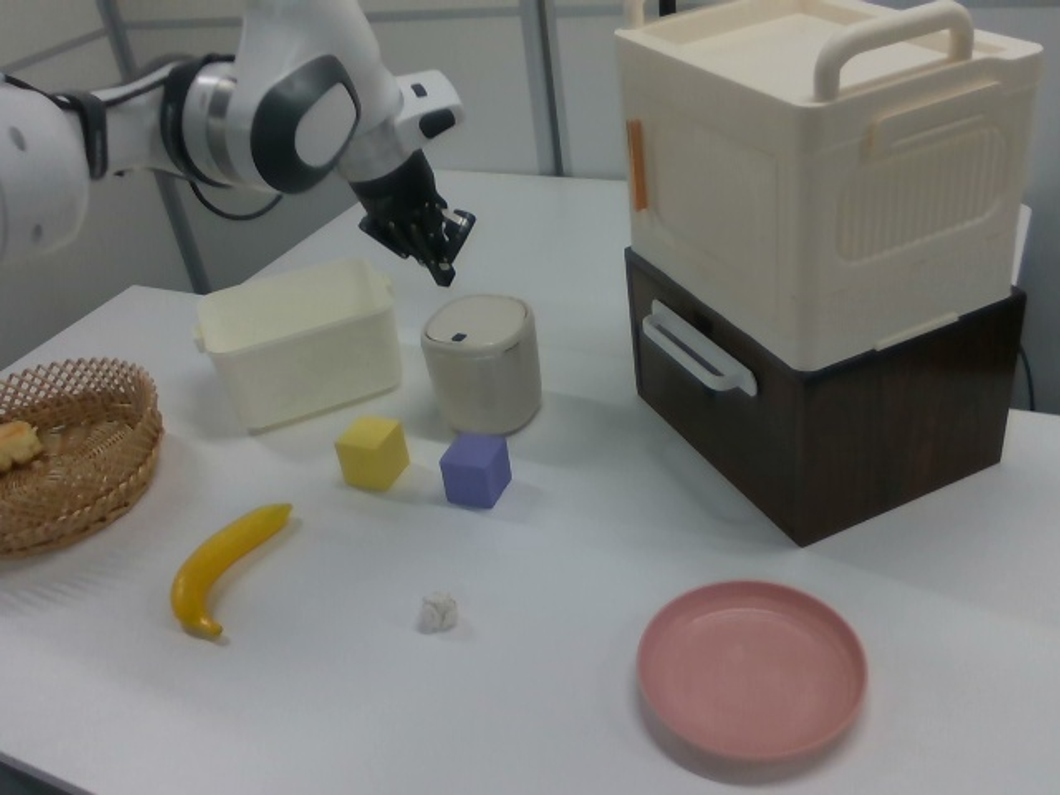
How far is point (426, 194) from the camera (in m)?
0.938
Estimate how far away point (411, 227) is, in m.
0.970
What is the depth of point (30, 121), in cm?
58.9
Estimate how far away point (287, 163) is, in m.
0.770
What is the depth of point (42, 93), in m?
0.617
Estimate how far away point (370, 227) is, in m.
1.009
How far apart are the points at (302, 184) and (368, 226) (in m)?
0.213
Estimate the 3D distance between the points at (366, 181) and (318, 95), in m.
0.150
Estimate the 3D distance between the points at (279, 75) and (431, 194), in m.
0.214
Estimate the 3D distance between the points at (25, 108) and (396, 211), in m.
0.382
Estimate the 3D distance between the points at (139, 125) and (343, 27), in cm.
17.7
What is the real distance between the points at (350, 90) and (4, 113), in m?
0.284
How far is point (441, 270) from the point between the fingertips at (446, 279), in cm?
2.5
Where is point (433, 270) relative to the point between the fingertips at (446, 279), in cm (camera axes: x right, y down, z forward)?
-1.2, -0.6, -2.3
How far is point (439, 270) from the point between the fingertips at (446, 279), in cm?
2.8
